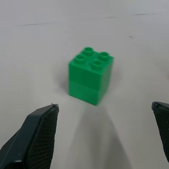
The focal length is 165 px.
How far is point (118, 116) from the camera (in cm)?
15.2
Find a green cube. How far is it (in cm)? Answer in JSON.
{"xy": [91, 75], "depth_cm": 13.7}
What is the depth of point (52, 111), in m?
0.088
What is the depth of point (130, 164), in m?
0.119
